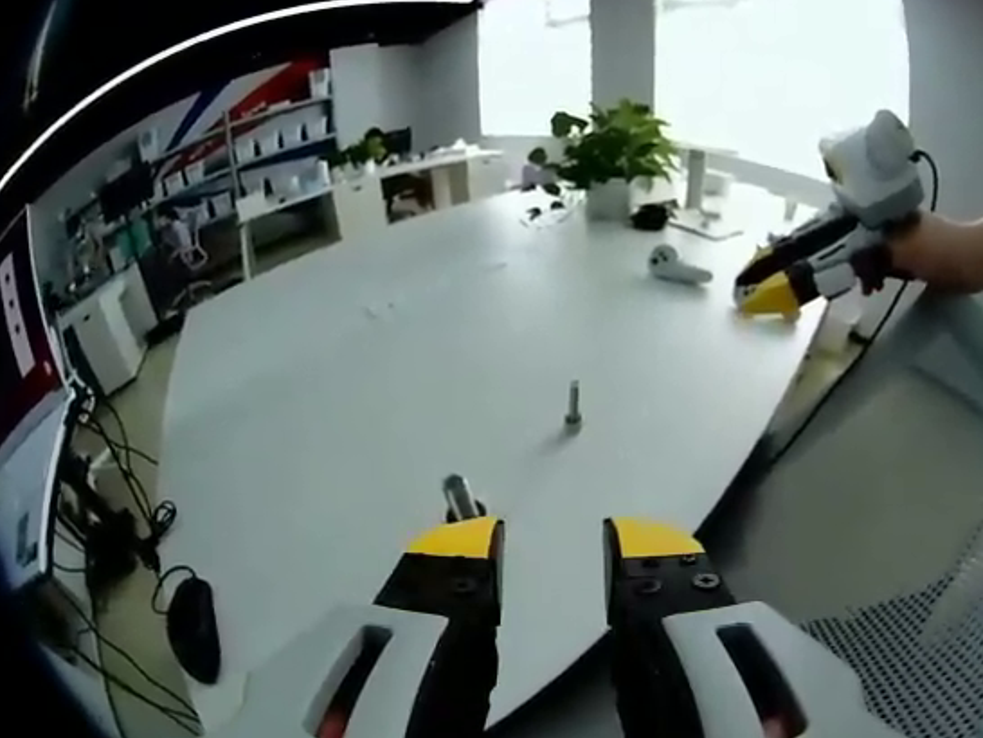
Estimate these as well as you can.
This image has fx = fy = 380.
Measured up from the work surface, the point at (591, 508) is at 0.0 in.
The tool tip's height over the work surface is 7.4 in.
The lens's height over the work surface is 11.8 in.
